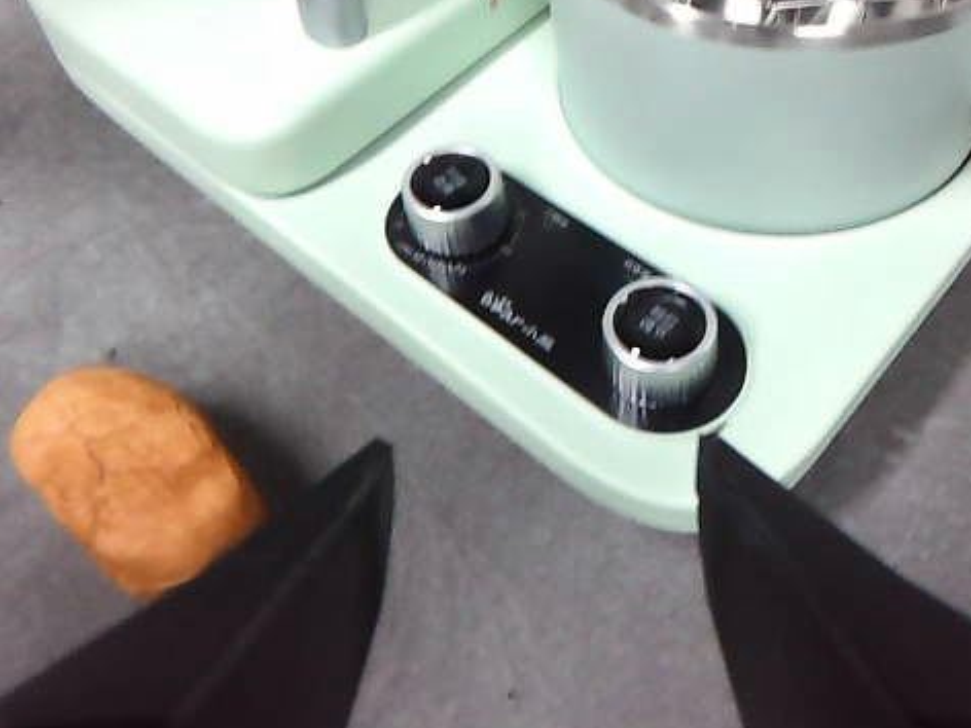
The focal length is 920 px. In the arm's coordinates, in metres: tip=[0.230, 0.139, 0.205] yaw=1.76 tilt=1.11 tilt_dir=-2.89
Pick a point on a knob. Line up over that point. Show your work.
Knob: at (453, 192)
Where the gripper would land: below the picture
Offset right in the picture ≈ -0.041 m
Offset up in the picture ≈ 0.154 m
Picture right, in the arm's axes = (cos(yaw), sin(yaw)) = (cos(1.76), sin(1.76)) = (-0.188, 0.982)
Picture up, in the arm's axes = (-sin(yaw), cos(yaw)) = (-0.982, -0.188)
Move = offset right × picture right + offset up × picture up = -0.041 × (-0.188, 0.982) + 0.154 × (-0.982, -0.188) = (-0.144, -0.069) m
Goal = tip + move = (0.230, 0.139) + (-0.144, -0.069) = (0.086, 0.070) m
Distance to move = √((-0.144)² + (-0.069)²) = 0.160 m
Lined up before the move (within 0.02 m)? 0.160 ≥ 0.02, so no
